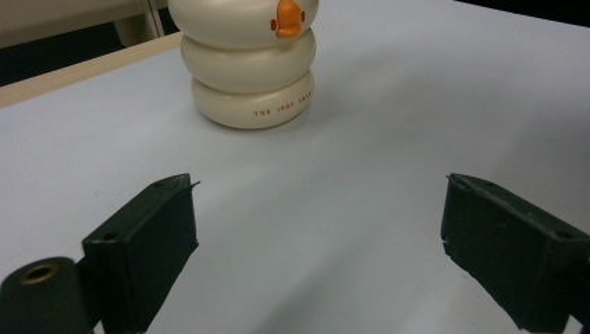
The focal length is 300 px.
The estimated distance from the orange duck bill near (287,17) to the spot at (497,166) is 7 inches.
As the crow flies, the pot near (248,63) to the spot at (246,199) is 4 inches.
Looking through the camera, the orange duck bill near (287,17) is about 7 inches away.
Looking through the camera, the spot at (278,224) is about 7 inches away.
